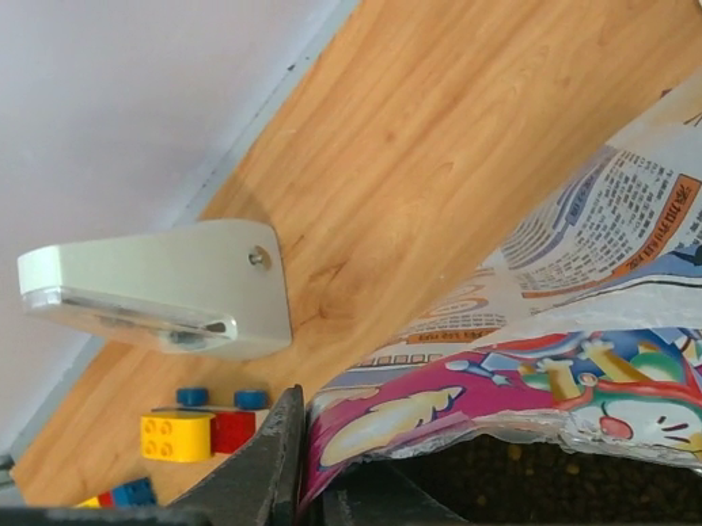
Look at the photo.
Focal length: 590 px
Is the separation between the yellow-red-blue block near column 173, row 430 and the tool tip below 200 millimetres? Yes or no?

no

